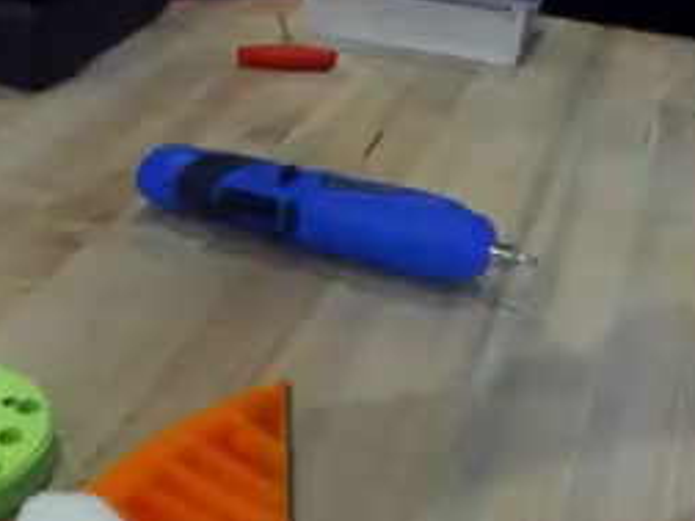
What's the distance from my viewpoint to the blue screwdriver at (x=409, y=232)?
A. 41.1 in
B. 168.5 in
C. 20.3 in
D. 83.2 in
C.
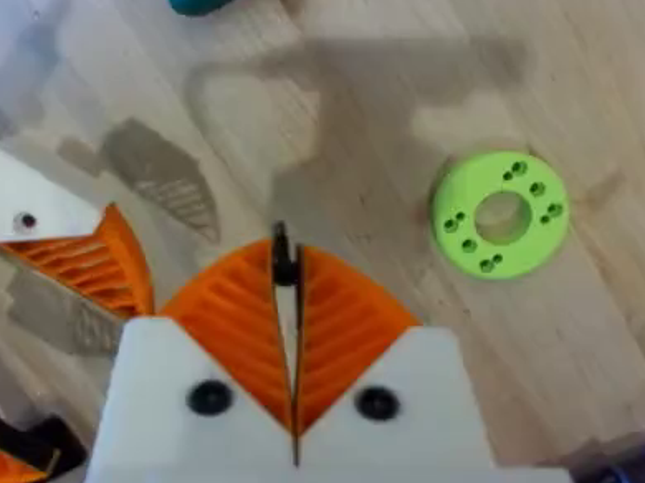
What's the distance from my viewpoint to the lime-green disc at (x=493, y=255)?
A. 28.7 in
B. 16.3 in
B.
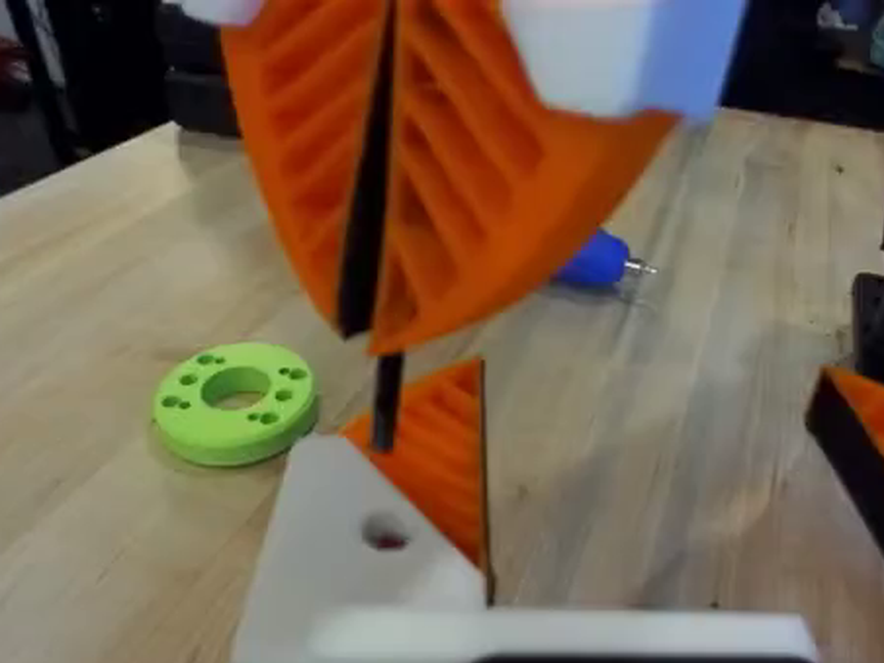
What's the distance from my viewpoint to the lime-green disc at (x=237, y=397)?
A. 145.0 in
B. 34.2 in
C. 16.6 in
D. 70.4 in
C.
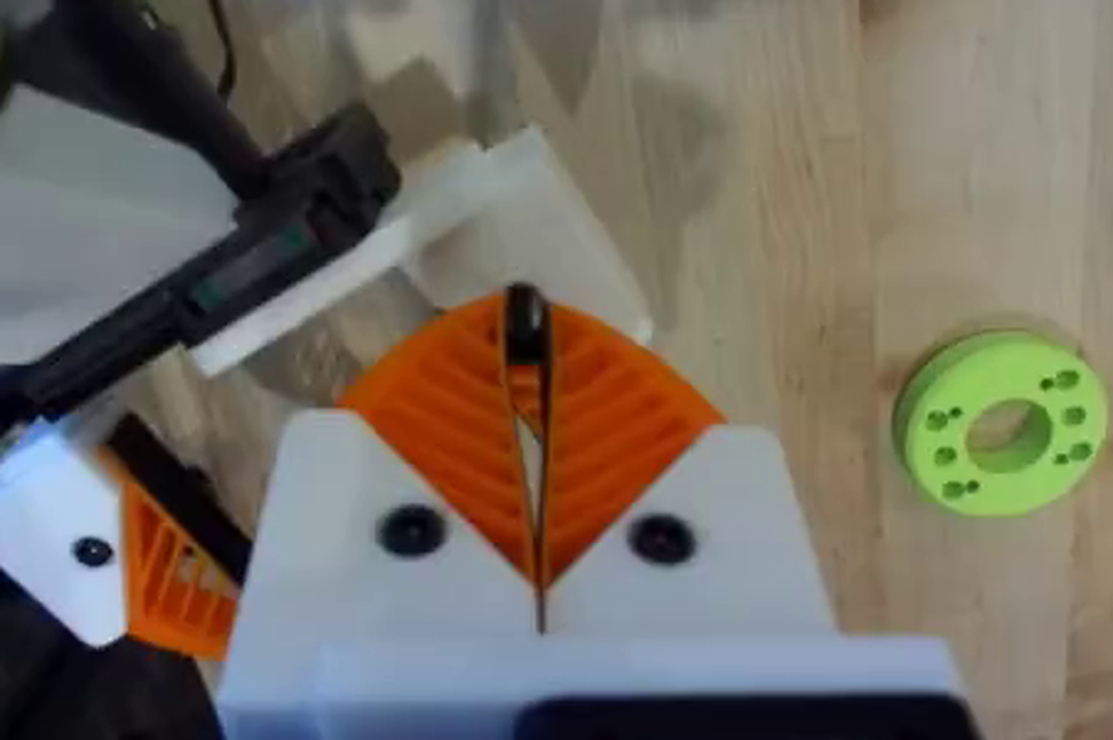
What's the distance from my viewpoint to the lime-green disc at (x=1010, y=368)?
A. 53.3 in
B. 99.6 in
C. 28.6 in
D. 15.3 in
D.
